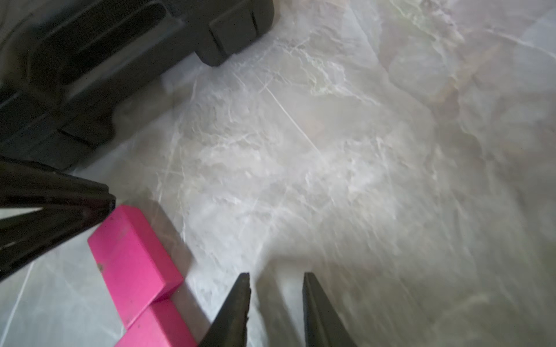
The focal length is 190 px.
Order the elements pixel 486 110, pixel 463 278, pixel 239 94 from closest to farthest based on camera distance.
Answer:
pixel 463 278
pixel 486 110
pixel 239 94

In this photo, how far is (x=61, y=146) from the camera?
0.141 metres

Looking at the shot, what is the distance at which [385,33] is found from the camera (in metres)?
0.141

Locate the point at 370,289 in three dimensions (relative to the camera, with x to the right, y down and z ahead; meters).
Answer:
(0.045, 0.052, 0.093)

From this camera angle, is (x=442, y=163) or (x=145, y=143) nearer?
(x=442, y=163)

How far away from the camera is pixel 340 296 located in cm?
9.5

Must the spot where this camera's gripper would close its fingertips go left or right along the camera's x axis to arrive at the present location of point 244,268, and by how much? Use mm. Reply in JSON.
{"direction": "left", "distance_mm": 18}

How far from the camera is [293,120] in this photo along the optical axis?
133mm

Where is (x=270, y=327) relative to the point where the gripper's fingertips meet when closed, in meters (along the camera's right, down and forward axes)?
(-0.003, 0.021, 0.002)

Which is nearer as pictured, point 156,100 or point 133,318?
point 133,318

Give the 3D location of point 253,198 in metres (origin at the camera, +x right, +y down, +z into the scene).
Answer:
(-0.014, 0.014, 0.121)

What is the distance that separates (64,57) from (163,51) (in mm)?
74

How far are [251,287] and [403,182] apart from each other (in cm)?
9.8

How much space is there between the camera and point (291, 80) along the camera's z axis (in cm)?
14.5

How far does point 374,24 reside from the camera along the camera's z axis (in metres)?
0.146

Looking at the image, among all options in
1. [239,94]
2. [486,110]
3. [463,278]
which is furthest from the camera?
[239,94]

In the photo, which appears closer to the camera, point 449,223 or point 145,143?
point 449,223

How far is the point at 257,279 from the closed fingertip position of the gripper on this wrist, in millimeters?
15

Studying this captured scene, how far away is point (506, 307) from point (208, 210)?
0.489 feet

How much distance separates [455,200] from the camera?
0.098 meters

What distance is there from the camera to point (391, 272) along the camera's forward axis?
93 millimetres

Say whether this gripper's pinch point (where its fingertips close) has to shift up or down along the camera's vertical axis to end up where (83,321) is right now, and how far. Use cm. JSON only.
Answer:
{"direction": "down", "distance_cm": 3.4}

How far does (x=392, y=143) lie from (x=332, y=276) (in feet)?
0.255

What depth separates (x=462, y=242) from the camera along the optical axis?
0.091 metres

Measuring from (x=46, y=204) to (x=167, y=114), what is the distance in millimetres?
91

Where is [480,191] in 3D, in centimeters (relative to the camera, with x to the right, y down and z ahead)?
(10.1, 0.8, 9.7)

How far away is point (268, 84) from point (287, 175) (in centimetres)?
7.1
